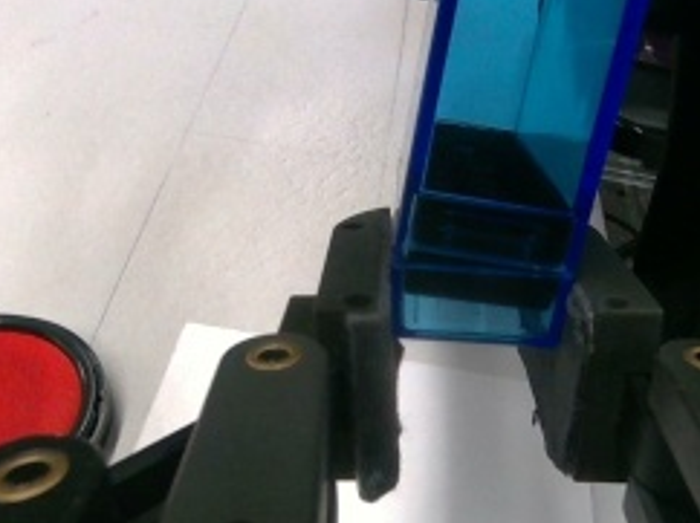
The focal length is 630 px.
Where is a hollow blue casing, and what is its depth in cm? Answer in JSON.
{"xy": [513, 151], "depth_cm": 9.2}
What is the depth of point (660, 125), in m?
0.79
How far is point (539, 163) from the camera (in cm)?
9.1
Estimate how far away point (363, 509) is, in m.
0.20
